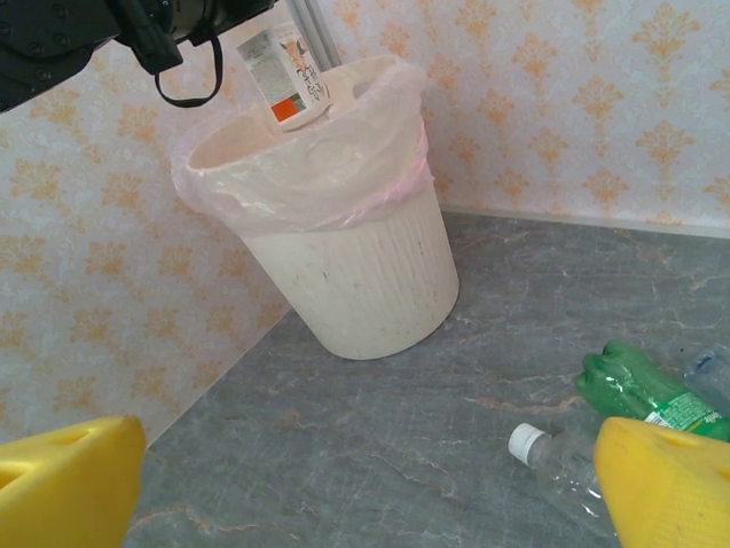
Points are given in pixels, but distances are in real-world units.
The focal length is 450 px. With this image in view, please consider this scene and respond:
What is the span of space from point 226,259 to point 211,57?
0.304 metres

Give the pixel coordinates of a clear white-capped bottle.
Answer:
(560, 459)

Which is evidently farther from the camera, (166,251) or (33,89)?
(166,251)

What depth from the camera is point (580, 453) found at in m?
0.331

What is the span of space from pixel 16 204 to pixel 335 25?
0.532 m

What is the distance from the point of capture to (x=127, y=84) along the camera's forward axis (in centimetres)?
58.9

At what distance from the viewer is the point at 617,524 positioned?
0.087 meters

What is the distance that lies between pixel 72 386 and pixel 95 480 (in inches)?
25.31

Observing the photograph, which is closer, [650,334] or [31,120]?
[650,334]

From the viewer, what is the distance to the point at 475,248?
2.201ft

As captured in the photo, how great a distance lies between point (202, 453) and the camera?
565 mm

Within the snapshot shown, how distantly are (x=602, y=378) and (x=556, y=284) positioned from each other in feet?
0.647

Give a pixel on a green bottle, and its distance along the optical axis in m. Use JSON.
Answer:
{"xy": [642, 391], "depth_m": 0.346}

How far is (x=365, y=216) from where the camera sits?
0.441m

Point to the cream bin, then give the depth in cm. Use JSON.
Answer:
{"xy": [355, 251], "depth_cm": 46.5}

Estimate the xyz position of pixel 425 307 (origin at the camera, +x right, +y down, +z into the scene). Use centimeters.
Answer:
(7.4, 4.1, 54.4)

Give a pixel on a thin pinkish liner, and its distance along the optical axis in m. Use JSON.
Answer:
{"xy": [308, 170], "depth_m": 0.399}

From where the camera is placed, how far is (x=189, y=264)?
0.687m

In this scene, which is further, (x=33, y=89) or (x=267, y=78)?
(x=267, y=78)

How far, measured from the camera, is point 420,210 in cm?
48.9

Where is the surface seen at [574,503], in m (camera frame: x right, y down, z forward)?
(0.164, 0.180, 0.347)
